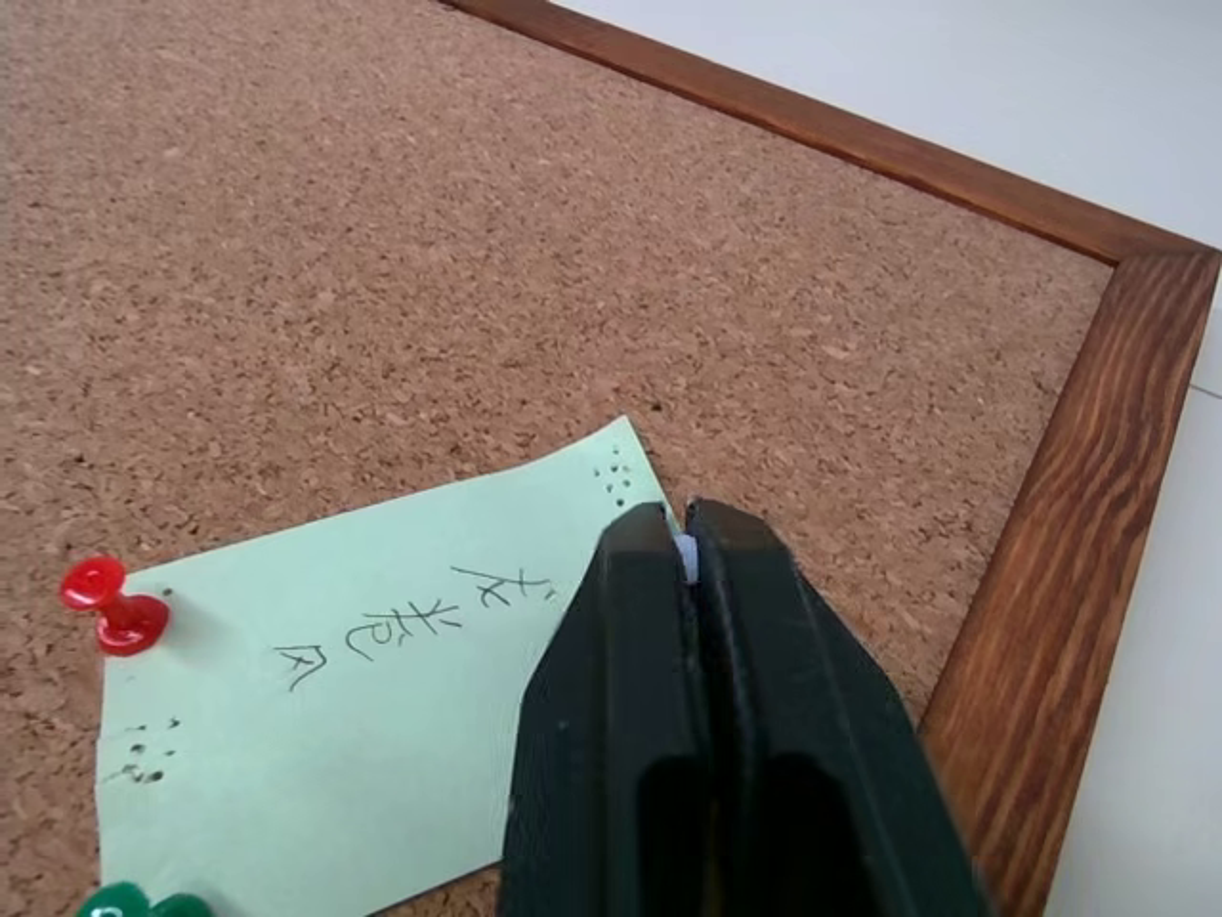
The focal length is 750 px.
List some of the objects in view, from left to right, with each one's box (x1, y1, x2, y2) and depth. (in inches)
1. cork board: [0, 0, 1109, 913], 5.5 in
2. red push pin: [59, 556, 170, 657], 3.7 in
3. light green paper note: [95, 418, 664, 917], 3.5 in

